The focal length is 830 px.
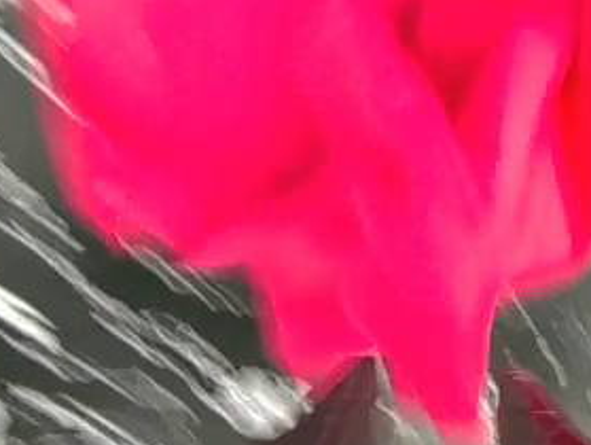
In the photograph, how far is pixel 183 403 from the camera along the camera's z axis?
0.375m

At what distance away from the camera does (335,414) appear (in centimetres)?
11.4

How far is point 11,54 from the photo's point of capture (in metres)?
0.381

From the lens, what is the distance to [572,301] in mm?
335

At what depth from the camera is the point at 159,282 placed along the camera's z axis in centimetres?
37.4

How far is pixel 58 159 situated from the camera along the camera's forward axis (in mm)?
380

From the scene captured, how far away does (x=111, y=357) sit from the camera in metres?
0.381

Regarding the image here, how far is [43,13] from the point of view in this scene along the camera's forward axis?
377 millimetres

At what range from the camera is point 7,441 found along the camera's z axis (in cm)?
39.4

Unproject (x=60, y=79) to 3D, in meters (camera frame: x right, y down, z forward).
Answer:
(-0.097, -0.060, 0.377)
